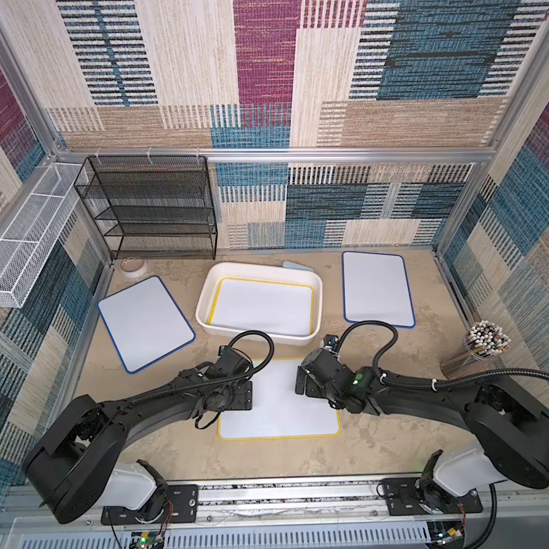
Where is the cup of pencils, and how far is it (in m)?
(481, 338), 0.794 m
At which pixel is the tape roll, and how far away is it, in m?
(132, 267), 1.186 m
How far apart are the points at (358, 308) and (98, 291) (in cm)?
87.4
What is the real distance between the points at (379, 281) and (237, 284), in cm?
46.8
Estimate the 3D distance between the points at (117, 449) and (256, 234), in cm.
89.1
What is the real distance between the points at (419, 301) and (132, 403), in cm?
90.9
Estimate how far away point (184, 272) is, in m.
1.180
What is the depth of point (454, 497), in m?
0.634
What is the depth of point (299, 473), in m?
0.790
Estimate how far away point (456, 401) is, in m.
0.491
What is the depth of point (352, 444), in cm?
83.1
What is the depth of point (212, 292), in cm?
110.3
